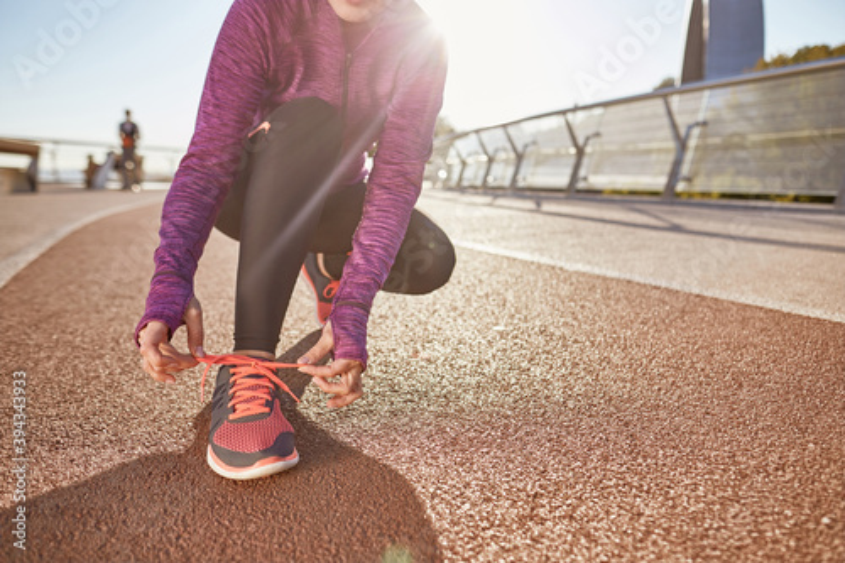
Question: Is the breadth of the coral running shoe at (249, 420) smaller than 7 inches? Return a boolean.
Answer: True

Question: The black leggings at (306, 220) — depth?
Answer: Around 33.5 inches.

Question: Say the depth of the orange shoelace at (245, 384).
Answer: Around 29.6 inches.

